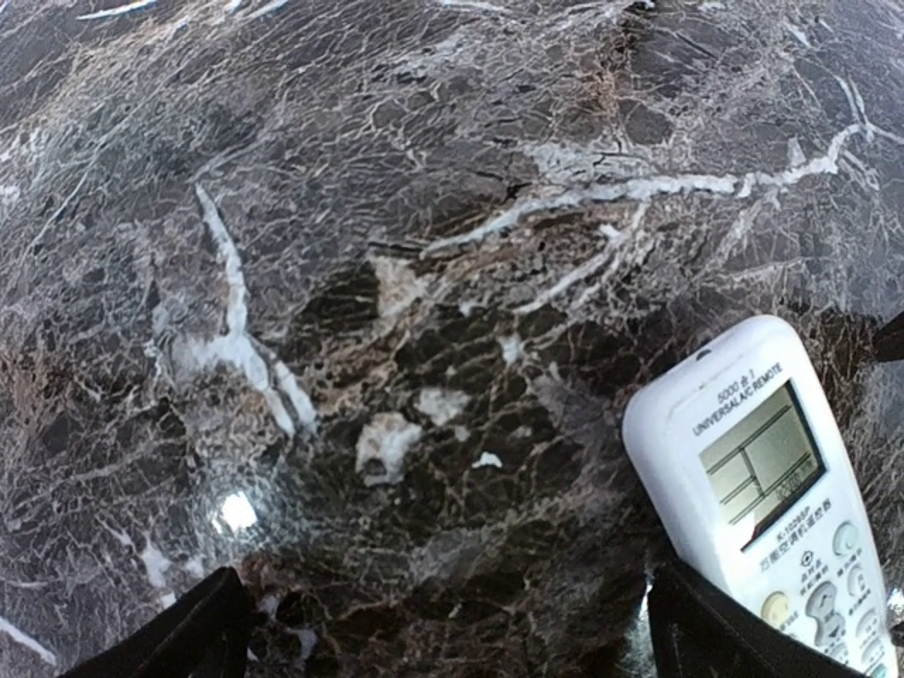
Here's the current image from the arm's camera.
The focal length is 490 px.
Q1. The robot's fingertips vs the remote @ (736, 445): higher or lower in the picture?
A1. The robot's fingertips are lower in the picture.

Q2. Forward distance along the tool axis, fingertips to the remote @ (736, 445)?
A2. Approx. 0.6 centimetres.

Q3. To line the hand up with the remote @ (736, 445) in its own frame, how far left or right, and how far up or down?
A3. Move 5.8 centimetres right and 3.3 centimetres up.

